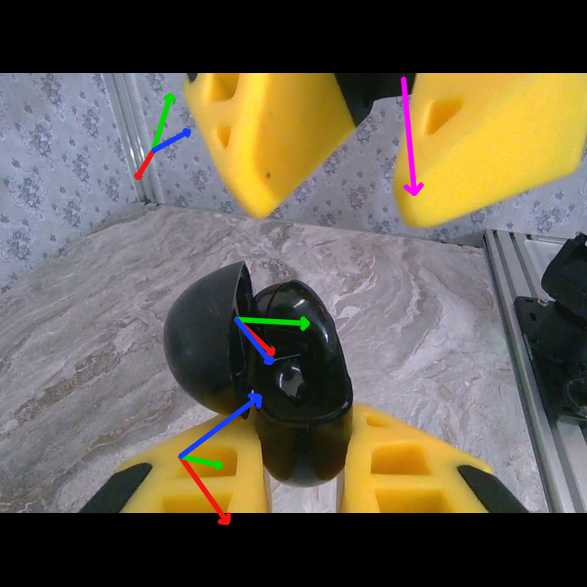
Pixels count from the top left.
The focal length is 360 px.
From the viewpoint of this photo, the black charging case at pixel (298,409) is 67 millimeters away.
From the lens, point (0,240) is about 539 millimeters away.
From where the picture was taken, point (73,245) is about 631 millimeters away.
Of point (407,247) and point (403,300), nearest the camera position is point (403,300).
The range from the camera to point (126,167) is 771 millimeters.
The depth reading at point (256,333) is 80 millimeters.
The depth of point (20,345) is 445 millimeters.
